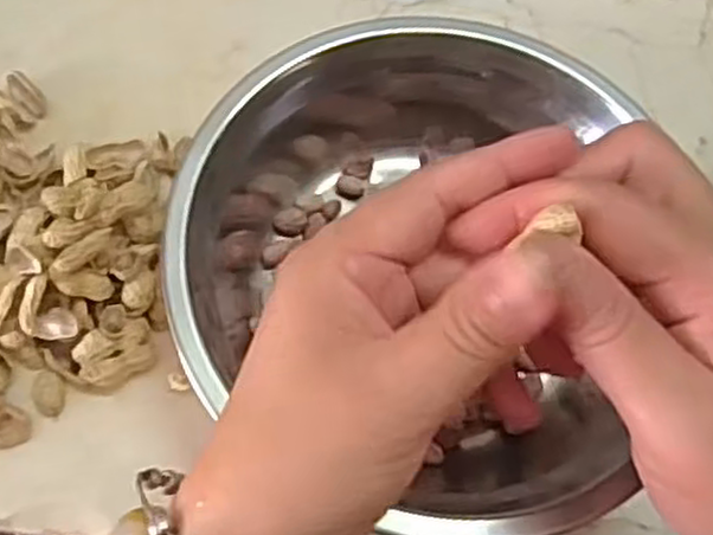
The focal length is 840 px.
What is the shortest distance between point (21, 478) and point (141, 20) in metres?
0.220

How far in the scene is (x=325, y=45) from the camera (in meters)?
0.340

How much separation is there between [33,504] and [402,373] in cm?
19.3

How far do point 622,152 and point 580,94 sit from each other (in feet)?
0.371

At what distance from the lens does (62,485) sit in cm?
33.2

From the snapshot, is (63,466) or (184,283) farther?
(63,466)

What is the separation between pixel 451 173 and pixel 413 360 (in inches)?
2.16

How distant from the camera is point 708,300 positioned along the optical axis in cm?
21.2

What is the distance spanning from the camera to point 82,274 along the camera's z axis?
1.063ft

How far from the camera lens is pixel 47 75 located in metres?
0.389

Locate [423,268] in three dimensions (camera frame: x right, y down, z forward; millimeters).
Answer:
(18, -1, 246)

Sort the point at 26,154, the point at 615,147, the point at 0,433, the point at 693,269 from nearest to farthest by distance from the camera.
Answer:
the point at 693,269 < the point at 615,147 < the point at 0,433 < the point at 26,154

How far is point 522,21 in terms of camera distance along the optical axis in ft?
1.383

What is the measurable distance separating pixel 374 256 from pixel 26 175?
208mm

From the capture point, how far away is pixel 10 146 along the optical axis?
0.361 m

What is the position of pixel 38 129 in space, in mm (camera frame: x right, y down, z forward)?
(-150, -65, 378)

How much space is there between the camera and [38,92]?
1.248ft

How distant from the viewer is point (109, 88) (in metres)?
0.392

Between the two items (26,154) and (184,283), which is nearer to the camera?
(184,283)

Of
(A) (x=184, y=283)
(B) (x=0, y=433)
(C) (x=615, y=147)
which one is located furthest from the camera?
(B) (x=0, y=433)

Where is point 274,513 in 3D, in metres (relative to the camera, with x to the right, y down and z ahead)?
(-0.021, 0.059, 0.215)

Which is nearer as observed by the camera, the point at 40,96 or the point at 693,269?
the point at 693,269

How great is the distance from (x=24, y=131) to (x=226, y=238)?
113mm
